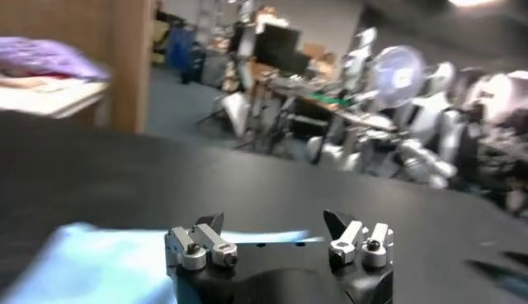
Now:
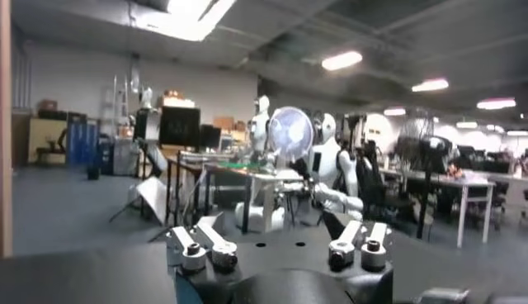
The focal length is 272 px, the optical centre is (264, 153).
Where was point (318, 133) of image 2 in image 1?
[425, 84]
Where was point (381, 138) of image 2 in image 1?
[494, 104]
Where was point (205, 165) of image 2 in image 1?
[292, 93]
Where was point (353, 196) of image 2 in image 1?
[446, 161]
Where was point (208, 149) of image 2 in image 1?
[294, 76]
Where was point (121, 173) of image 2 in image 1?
[208, 83]
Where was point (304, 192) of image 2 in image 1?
[388, 143]
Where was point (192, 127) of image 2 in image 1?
[288, 50]
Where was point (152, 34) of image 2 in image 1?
out of view
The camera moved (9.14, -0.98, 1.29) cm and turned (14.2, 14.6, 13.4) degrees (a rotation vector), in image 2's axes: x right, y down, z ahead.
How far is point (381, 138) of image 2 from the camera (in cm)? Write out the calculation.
In image 1: (494, 104)
Lens distortion: small
Without the rotation = (494, 104) rotated by (-14.2, -14.6, -13.4) degrees = (383, 138)
Shift in x = 383 − 381 = 2 px, too small to triangulate
Depth ≈ 706.7 cm
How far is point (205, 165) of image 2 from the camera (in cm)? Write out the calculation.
In image 1: (292, 93)
Lens distortion: small
Without the rotation = (292, 93) rotated by (-14.2, -14.6, -13.4) degrees = (216, 164)
Shift in x = 216 − 205 = 11 px
Pixels from centre = 216 − 264 = -48 px
Depth = (focal length × move right − pixels from centre × move ahead) / shift = (272 × 9.14 − (-48) × 1.29) / 11 = (2486.08 − (-61.92)) / 11 = 2548 / 11 = 231.6 cm
